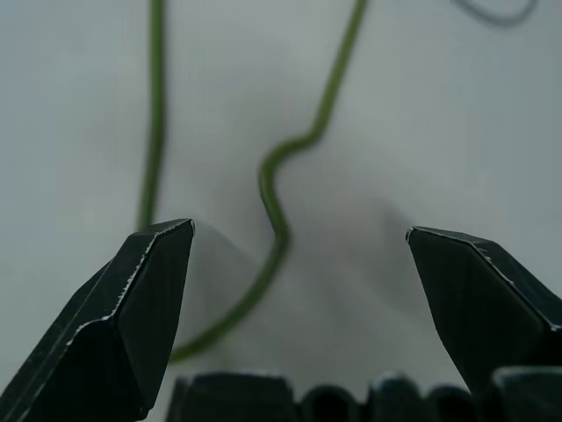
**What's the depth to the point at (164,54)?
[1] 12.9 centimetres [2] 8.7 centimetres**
1

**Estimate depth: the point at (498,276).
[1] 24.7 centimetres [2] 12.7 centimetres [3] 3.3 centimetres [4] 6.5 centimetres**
4

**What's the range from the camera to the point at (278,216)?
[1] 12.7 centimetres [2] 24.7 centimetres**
1

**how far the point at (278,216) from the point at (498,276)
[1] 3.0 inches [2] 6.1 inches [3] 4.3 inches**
1

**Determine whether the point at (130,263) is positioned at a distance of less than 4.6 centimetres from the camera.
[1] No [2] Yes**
1

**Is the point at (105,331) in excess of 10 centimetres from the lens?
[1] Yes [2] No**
2

